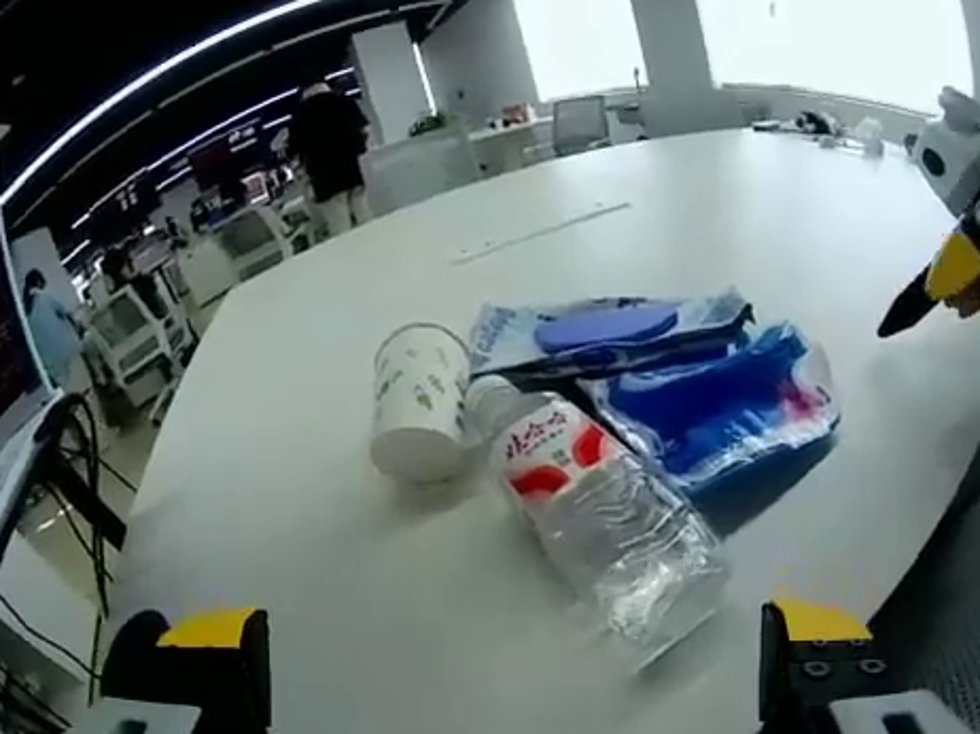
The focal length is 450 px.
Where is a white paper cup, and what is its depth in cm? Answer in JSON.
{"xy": [423, 368], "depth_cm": 25.3}
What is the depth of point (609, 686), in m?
0.157
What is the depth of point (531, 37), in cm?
341.7
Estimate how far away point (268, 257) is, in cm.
238.7
